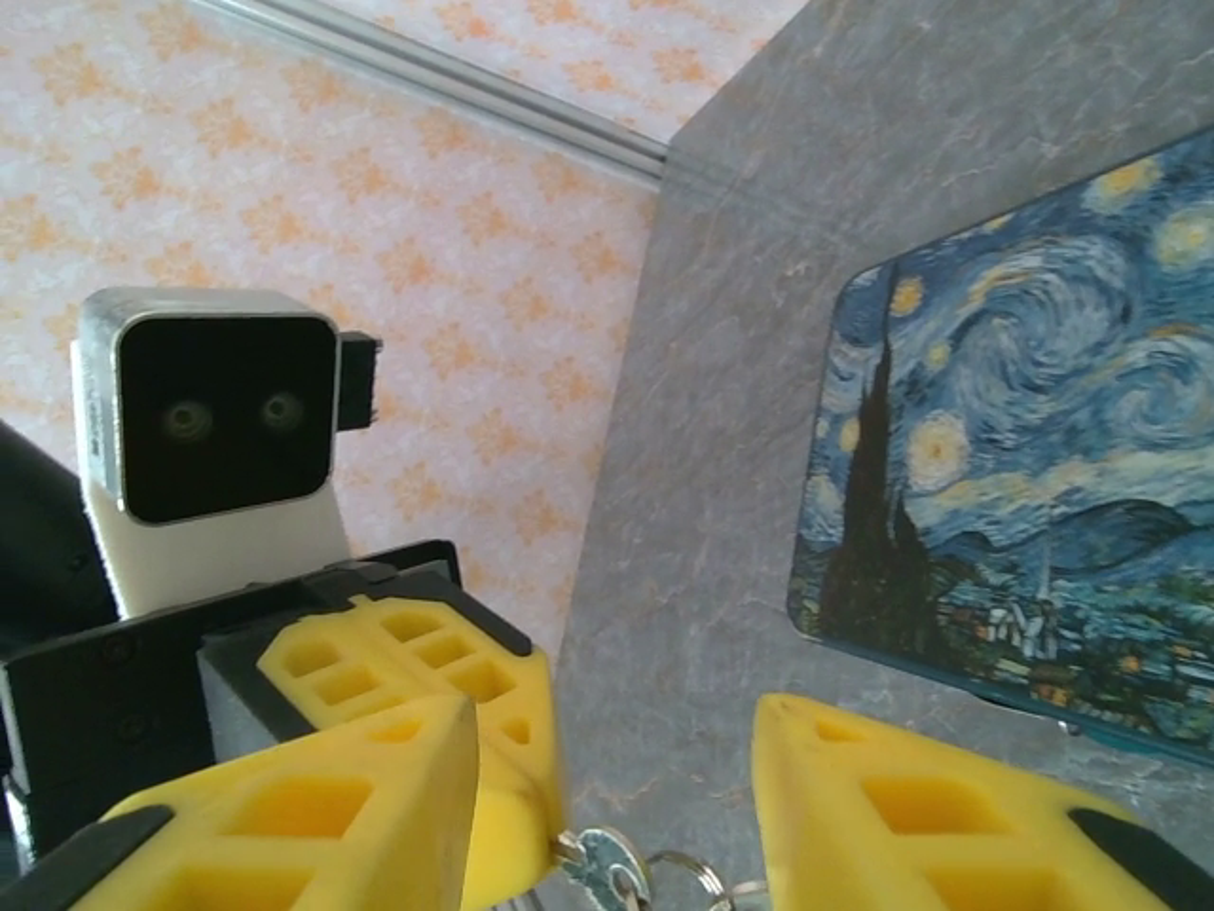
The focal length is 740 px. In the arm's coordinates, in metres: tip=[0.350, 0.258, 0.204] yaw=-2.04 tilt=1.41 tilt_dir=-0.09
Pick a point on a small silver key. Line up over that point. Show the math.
Small silver key: pixel (600, 858)
Going straight down, the gripper lands at: (1211, 821)
Gap right in the image ≈ -0.019 m
Gap up in the image ≈ -0.011 m
Image right, in the arm's axes = (cos(yaw), sin(yaw)) = (cos(-2.04), sin(-2.04)) = (-0.452, -0.892)
Image up, in the arm's axes = (-sin(yaw), cos(yaw)) = (0.892, -0.452)
Move = gap right × image right + gap up × image up = -0.019 × (-0.452, -0.892) + (-0.011) × (0.892, -0.452) = (-0.001, 0.022) m
Goal = tip + move = (0.350, 0.258) + (-0.001, 0.022) = (0.349, 0.280) m
Distance to move = √((-0.001)² + 0.022²) = 0.022 m
Lined up before the move (within 0.02 m)? 0.022 ≥ 0.02, so no
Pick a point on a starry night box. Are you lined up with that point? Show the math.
Starry night box: pixel (1006, 532)
Going straight down, the gripper lands at: (1211, 821)
Gap right in the image ≈ -0.013 m
Gap up in the image ≈ 0.067 m
Image right, in the arm's axes = (cos(yaw), sin(yaw)) = (cos(-2.04), sin(-2.04)) = (-0.452, -0.892)
Image up, in the arm's axes = (-sin(yaw), cos(yaw)) = (0.892, -0.452)
Move = gap right × image right + gap up × image up = -0.013 × (-0.452, -0.892) + 0.067 × (0.892, -0.452) = (0.066, -0.019) m
Goal = tip + move = (0.350, 0.258) + (0.066, -0.019) = (0.416, 0.239) m
Distance to move = √(0.066² + (-0.019)²) = 0.069 m
Lined up (within 0.02 m)? 0.069 ≥ 0.02, so no
